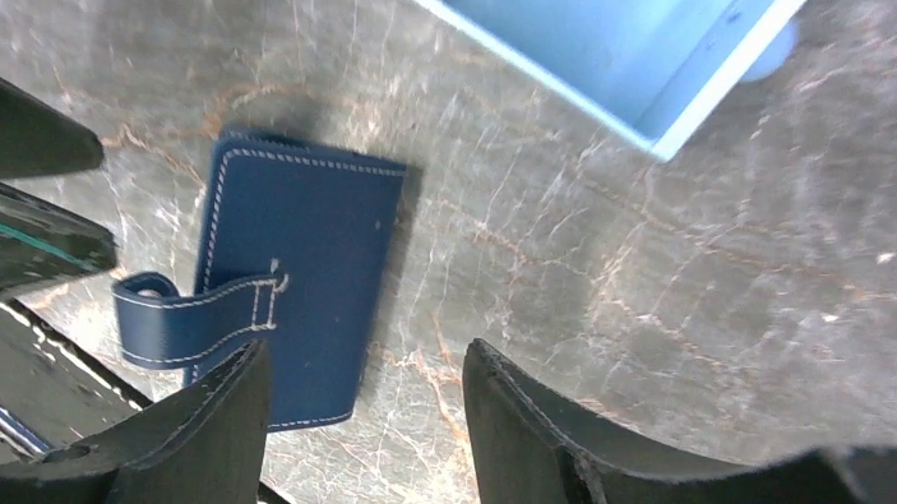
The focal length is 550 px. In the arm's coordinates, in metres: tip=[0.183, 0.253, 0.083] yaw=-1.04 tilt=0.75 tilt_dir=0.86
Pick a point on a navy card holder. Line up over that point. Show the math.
Navy card holder: at (301, 197)
Going straight down, the gripper lands at: (423, 295)
Gap right in the picture ≈ -0.035 m
Gap up in the picture ≈ 0.039 m
Picture right, in the arm's axes = (cos(yaw), sin(yaw)) = (cos(-1.04), sin(-1.04)) = (0.506, -0.862)
Picture up, in the arm's axes = (-sin(yaw), cos(yaw)) = (0.862, 0.506)
Move = gap right × picture right + gap up × picture up = -0.035 × (0.506, -0.862) + 0.039 × (0.862, 0.506) = (0.016, 0.050) m
Target = tip + move = (0.183, 0.253) + (0.016, 0.050) = (0.199, 0.303) m
Length of the move = √(0.016² + 0.050²) = 0.052 m
Lined up to begin with (within 0.02 m)? 0.052 ≥ 0.02, so no
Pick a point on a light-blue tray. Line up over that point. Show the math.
Light-blue tray: at (643, 46)
Going straight down, the gripper lands at: (423, 295)
Gap right in the picture ≈ 0.073 m
Gap up in the picture ≈ 0.088 m
Picture right, in the arm's axes = (cos(yaw), sin(yaw)) = (cos(-1.04), sin(-1.04)) = (0.506, -0.862)
Picture up, in the arm's axes = (-sin(yaw), cos(yaw)) = (0.862, 0.506)
Move = gap right × picture right + gap up × picture up = 0.073 × (0.506, -0.862) + 0.088 × (0.862, 0.506) = (0.113, -0.018) m
Target = tip + move = (0.183, 0.253) + (0.113, -0.018) = (0.296, 0.235) m
Length of the move = √(0.113² + (-0.018)²) = 0.114 m
Lined up to begin with (within 0.02 m)? 0.114 ≥ 0.02, so no
